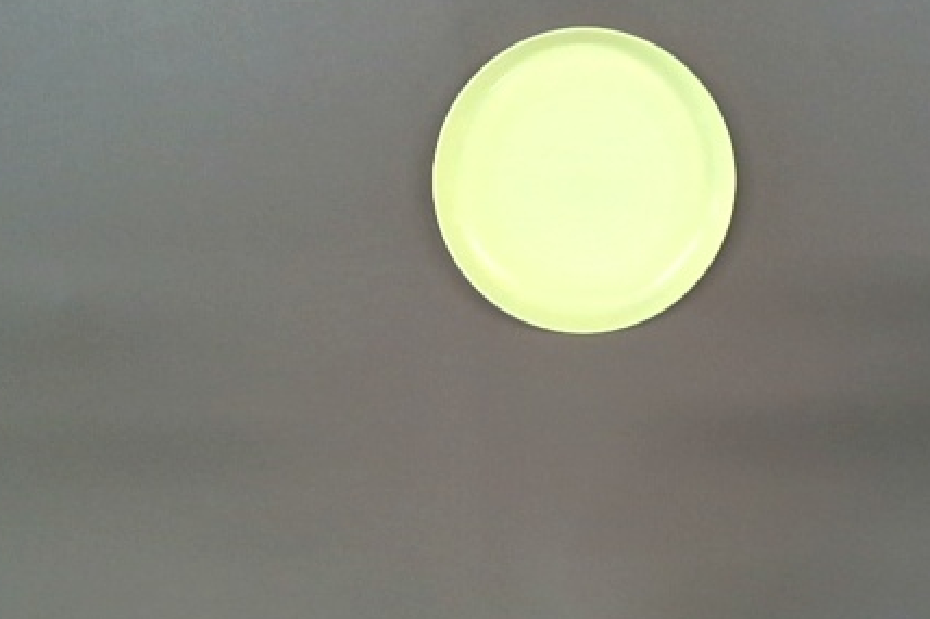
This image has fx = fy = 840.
(1) I'm wondering whether the yellow plate is less wide than 8.9 centimeters. Reply YES or NO.
Solution: NO
